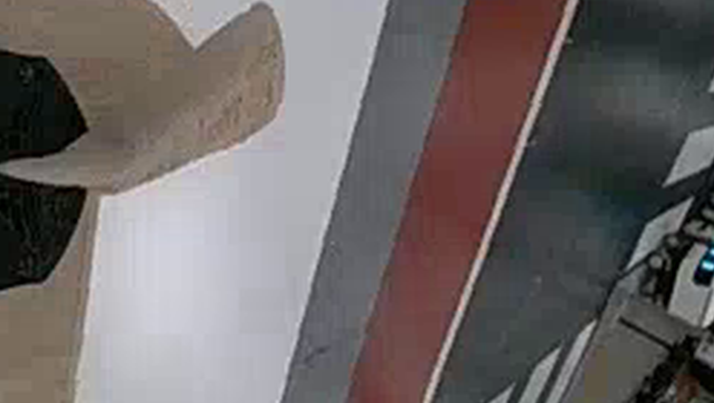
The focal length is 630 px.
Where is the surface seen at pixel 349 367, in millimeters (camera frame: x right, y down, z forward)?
(-41, 801, 3079)

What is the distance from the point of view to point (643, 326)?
647.5 centimetres

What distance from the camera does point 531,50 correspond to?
2.81 m

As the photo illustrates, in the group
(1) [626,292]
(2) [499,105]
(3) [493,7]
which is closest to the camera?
(3) [493,7]

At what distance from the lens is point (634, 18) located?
3.62m

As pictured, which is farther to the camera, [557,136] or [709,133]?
[709,133]

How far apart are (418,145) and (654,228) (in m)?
4.81

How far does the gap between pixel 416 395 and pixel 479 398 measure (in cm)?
111.7

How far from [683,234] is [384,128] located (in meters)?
6.41

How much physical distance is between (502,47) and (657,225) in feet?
15.47

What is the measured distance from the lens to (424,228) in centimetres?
294.3

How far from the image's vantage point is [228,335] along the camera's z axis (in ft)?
1.81

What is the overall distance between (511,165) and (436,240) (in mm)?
518

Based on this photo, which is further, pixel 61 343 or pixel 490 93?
pixel 490 93

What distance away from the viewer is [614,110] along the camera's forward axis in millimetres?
4058

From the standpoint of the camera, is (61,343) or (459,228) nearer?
(61,343)

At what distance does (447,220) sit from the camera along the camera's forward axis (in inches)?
119.12

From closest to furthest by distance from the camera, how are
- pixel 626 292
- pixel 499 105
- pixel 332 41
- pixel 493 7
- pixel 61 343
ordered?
1. pixel 61 343
2. pixel 332 41
3. pixel 493 7
4. pixel 499 105
5. pixel 626 292

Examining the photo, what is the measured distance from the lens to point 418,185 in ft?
9.00

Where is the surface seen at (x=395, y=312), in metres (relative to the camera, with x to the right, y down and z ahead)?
(0.182, 0.538, 3.109)

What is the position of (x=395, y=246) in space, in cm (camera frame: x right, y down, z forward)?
(16.8, 19.8, 285.1)

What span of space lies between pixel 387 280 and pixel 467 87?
950 millimetres

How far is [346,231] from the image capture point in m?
2.52
